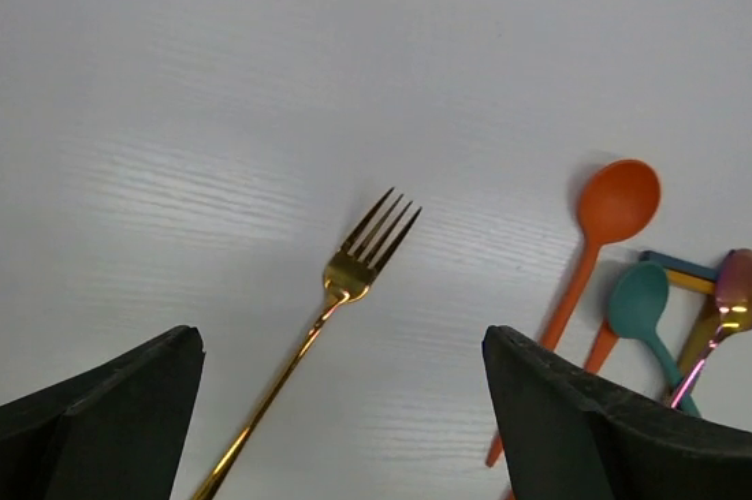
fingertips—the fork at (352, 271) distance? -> 11.4 cm
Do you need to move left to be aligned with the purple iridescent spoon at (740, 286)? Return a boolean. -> False
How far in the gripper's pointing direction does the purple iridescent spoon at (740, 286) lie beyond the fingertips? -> 9.6 cm
